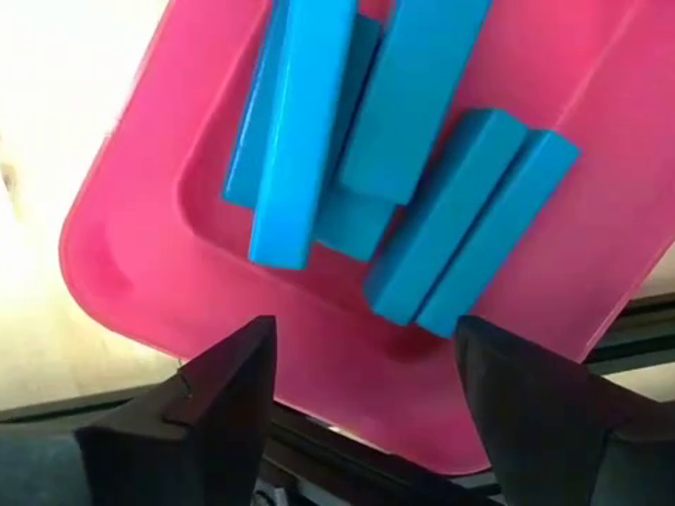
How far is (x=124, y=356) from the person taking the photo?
0.17 meters

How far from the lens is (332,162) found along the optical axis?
130 mm

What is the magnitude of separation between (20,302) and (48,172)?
5.1cm

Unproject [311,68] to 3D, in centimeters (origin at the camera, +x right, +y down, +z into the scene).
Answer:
(-0.6, -4.0, 9.8)

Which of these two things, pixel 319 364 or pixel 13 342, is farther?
pixel 13 342

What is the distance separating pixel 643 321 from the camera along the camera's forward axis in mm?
184

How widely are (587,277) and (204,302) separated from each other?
4.26 inches

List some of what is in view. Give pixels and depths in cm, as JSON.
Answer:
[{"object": "red tray", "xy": [135, 267], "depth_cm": 12.0}]

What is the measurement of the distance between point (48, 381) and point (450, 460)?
0.15 metres

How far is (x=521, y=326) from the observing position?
14.0 centimetres

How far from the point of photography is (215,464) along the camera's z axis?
0.07m

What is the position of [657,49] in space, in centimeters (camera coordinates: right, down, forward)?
(10.0, -6.4, 14.6)

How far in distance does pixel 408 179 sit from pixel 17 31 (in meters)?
0.13

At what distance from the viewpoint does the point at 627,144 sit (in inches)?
5.43

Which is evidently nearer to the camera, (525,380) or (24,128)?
(525,380)

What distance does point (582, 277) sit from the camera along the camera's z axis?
129 millimetres

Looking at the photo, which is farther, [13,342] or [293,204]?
[13,342]

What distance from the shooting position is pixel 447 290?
0.15 m
